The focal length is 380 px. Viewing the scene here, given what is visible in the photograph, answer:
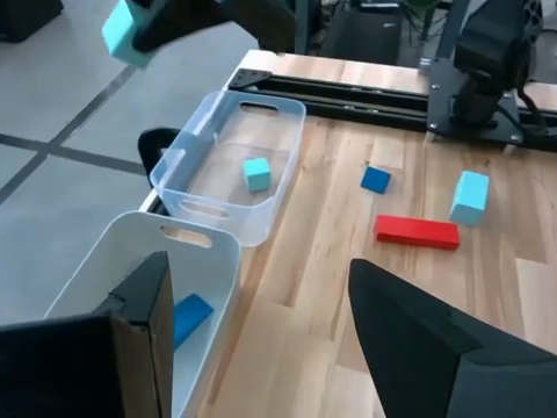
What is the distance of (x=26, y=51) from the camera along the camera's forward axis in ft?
8.394

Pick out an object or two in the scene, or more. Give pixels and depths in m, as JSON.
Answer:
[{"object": "teal cube", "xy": [255, 174], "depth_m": 0.479}]

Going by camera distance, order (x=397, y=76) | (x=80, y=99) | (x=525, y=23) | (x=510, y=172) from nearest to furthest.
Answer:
(x=525, y=23) → (x=510, y=172) → (x=397, y=76) → (x=80, y=99)

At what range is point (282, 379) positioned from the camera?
345mm

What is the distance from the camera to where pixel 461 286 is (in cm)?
40.5

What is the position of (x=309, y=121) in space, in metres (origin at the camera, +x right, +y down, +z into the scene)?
(0.047, -0.138, 0.597)

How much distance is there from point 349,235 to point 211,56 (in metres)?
2.285

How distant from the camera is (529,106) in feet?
1.745

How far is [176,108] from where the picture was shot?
2.067 metres

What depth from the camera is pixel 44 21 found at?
2.753 meters

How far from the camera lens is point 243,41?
8.337ft

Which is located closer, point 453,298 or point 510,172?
point 453,298

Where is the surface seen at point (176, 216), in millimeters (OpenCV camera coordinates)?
(-119, 9, 432)

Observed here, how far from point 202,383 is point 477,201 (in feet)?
1.175

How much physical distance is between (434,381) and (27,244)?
5.791 feet

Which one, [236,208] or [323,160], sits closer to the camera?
[236,208]

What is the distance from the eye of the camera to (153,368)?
6.1 cm

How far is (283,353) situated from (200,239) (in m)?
0.143
